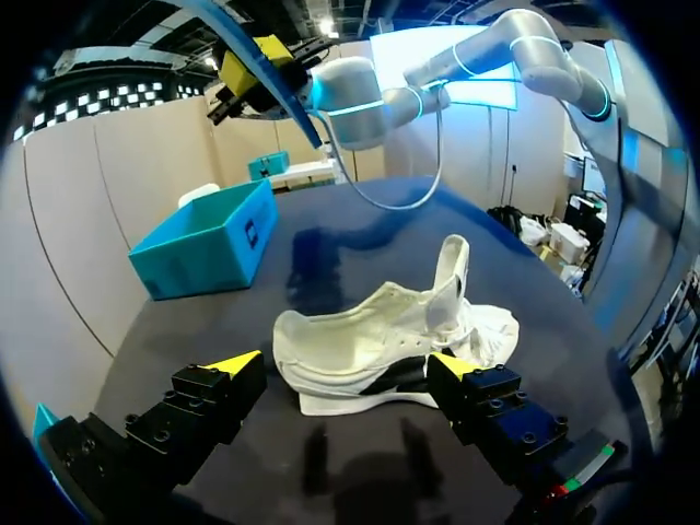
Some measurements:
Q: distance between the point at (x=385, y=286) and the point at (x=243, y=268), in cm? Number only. 30.8
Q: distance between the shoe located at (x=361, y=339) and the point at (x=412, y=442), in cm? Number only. 13.0
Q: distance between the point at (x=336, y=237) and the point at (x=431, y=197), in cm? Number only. 40.3
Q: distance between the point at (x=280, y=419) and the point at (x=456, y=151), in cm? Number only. 237.2
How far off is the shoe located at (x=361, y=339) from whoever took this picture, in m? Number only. 0.235
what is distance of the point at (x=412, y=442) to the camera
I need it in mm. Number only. 184
